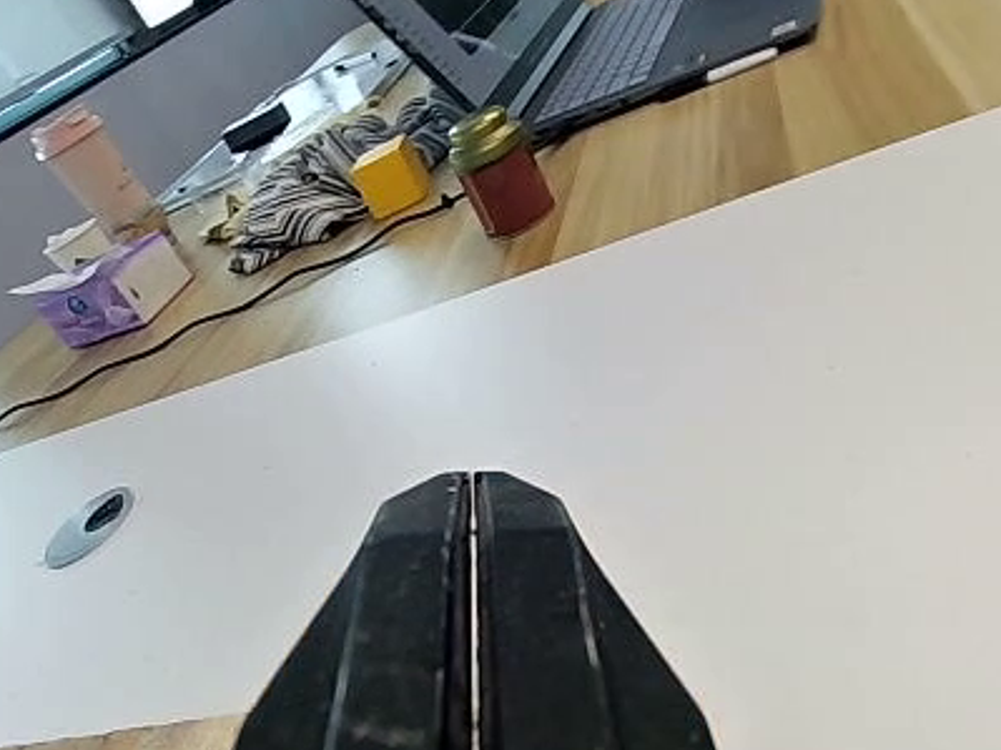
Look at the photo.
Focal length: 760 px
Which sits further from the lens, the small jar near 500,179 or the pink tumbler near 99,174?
The pink tumbler

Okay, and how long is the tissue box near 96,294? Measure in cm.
16 centimetres

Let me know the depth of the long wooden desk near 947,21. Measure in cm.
45 centimetres

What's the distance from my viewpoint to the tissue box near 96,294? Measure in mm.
780 millimetres

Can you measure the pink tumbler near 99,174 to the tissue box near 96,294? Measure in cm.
31 centimetres

